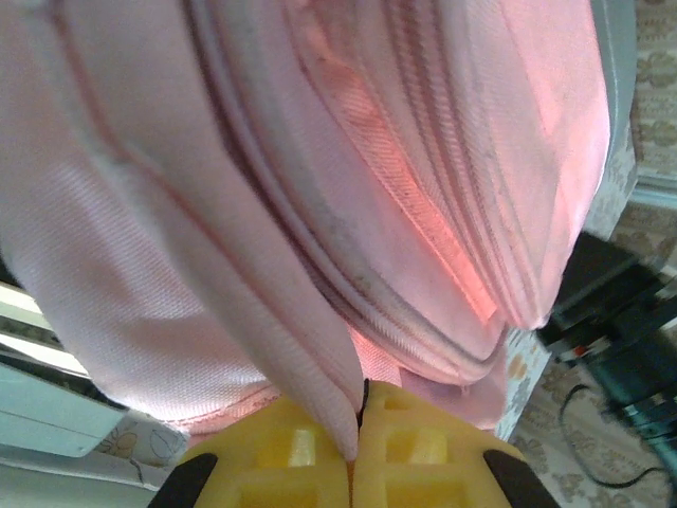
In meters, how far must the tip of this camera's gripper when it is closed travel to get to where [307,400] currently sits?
0.030

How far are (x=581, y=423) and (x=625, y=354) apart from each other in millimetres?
532

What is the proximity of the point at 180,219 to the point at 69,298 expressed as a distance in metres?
0.031

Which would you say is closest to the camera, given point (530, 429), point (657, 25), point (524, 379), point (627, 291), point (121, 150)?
point (121, 150)

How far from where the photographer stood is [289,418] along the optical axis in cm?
7.4

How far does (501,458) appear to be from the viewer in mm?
61

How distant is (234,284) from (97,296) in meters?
0.030

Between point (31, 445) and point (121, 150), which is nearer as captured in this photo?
point (121, 150)

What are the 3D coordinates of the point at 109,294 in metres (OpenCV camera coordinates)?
(-0.043, 0.007, 0.076)

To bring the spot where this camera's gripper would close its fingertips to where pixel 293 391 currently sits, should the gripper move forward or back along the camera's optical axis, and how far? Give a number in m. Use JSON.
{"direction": "back", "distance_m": 0.028}

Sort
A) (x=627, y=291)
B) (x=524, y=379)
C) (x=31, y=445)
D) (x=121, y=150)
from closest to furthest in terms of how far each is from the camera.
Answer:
(x=121, y=150), (x=31, y=445), (x=627, y=291), (x=524, y=379)

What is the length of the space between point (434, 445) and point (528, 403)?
0.790 metres

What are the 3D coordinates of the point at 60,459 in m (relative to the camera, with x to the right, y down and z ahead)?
(-0.120, 0.087, 0.174)

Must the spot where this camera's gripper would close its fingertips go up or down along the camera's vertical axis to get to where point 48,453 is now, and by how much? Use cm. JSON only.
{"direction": "down", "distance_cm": 4.9}

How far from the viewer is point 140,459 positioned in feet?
0.769

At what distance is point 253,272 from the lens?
0.068m

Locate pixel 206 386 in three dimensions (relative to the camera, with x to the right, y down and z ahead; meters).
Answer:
(-0.026, 0.026, 0.080)

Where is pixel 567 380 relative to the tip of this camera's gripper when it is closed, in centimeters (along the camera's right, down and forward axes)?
(39.9, 18.9, 63.3)

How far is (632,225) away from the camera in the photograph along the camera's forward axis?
76.9cm

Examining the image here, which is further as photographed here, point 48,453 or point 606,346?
point 606,346

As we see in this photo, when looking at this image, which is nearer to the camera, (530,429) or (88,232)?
(88,232)

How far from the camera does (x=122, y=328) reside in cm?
7.8

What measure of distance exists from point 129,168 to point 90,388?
0.150m

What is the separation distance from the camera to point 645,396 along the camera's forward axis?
0.257 meters

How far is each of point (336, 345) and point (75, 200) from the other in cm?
5.2

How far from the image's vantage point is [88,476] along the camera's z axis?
179 millimetres

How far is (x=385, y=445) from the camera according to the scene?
6.8 centimetres
